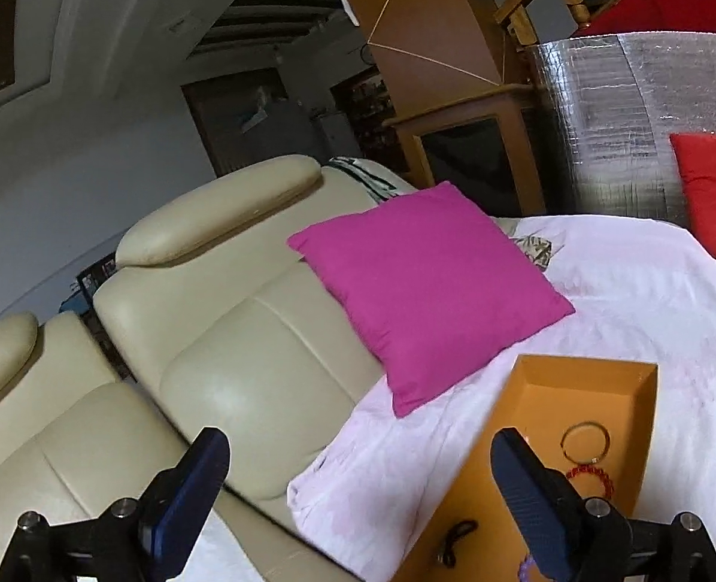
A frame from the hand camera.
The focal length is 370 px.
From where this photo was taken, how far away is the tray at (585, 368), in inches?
15.7

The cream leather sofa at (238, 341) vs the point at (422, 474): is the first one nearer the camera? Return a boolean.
false

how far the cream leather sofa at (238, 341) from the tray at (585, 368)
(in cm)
52.0

